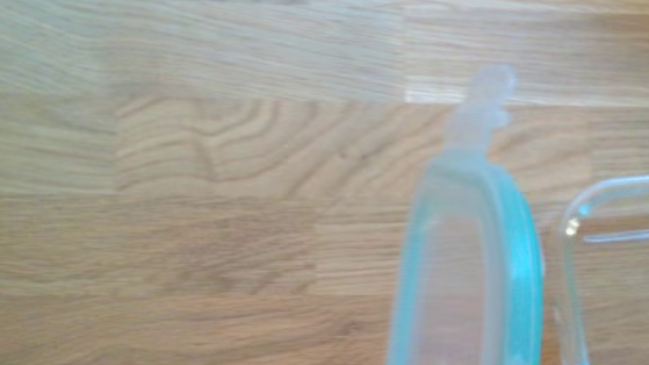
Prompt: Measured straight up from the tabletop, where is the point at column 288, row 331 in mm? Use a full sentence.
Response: The point at column 288, row 331 is 0 mm above the tabletop.

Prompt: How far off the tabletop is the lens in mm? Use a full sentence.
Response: The lens's height over the tabletop is 366 mm.

